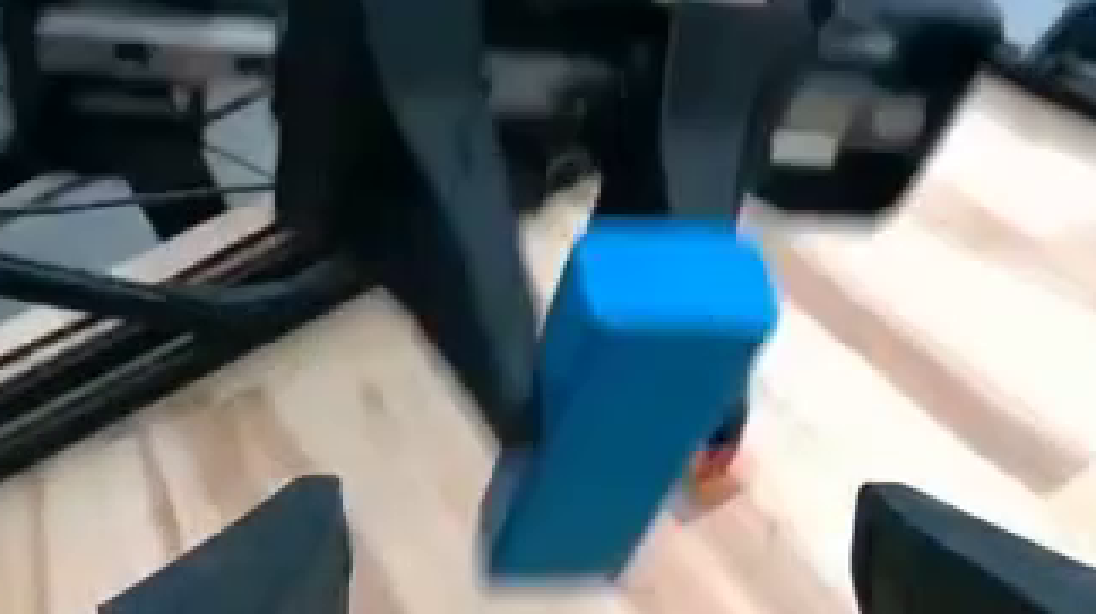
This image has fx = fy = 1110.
<question>How wide is the long plain blue block @ (663, 323), for grasping purposes?
(A) 0.024 m
(B) 0.039 m</question>
<answer>A</answer>
